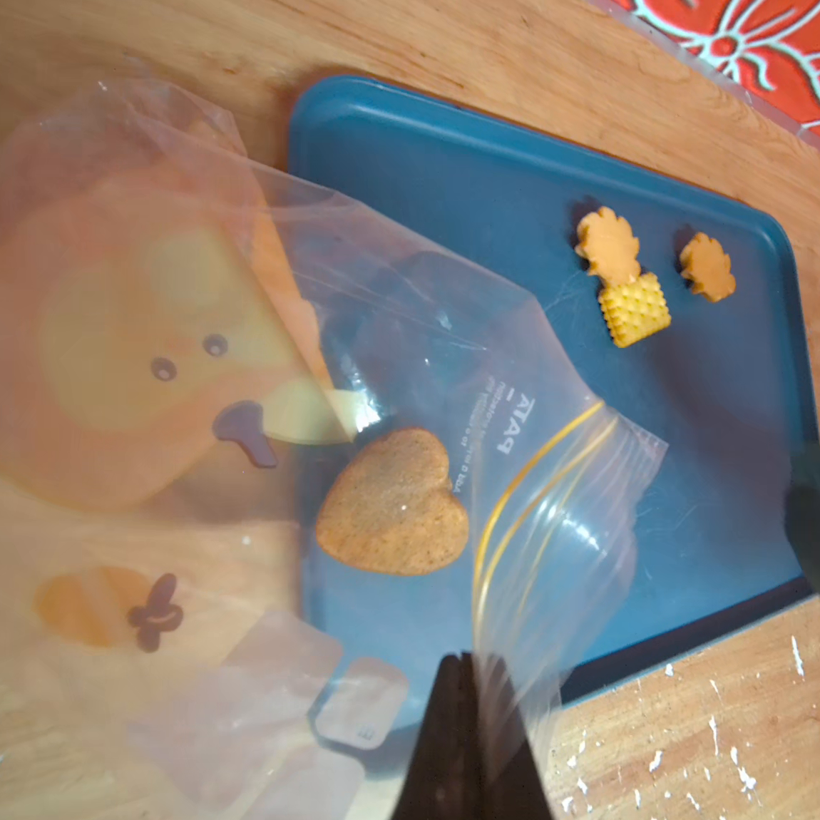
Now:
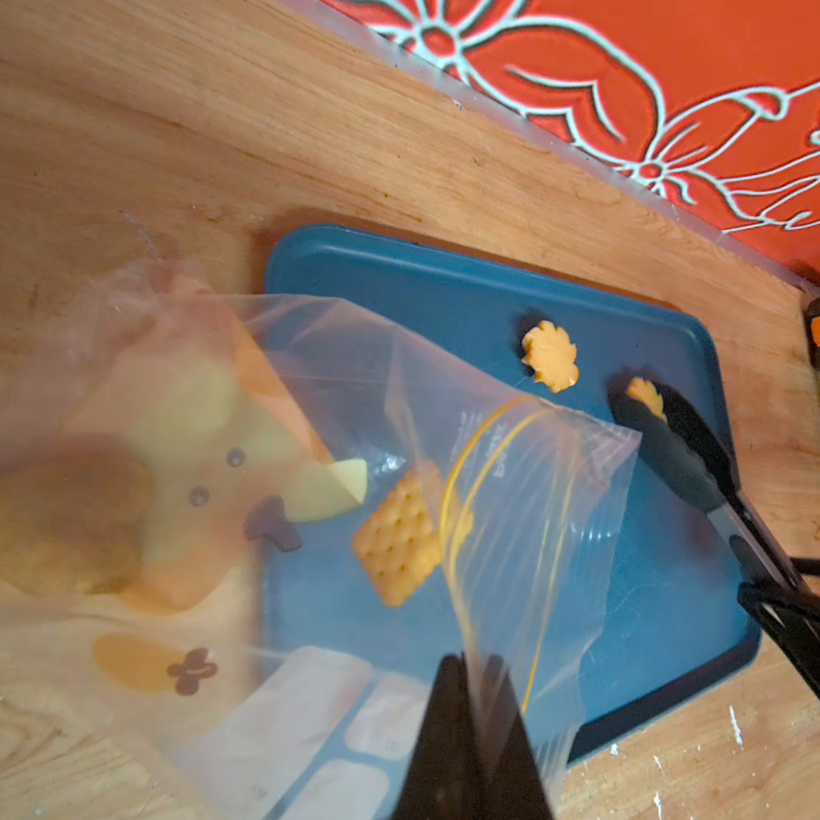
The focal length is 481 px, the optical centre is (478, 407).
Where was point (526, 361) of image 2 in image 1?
[580, 250]
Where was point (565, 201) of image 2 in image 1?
[627, 75]
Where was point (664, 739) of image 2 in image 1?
[722, 664]
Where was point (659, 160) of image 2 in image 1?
[735, 30]
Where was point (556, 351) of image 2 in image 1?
[616, 243]
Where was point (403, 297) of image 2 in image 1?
[444, 172]
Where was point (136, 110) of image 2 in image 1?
out of view
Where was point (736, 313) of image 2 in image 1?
[816, 217]
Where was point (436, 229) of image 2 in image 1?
[479, 98]
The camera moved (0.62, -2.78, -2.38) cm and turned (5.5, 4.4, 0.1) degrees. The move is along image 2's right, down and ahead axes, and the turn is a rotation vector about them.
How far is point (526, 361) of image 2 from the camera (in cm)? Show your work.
Same point in image 1: (580, 250)
Lens distortion: small, but non-square pixels can throw off triangulation
Estimated depth ~ 30.3 cm
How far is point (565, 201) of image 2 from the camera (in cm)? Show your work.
Same point in image 1: (627, 75)
Lens distortion: small, but non-square pixels can throw off triangulation
Estimated depth ~ 37.2 cm
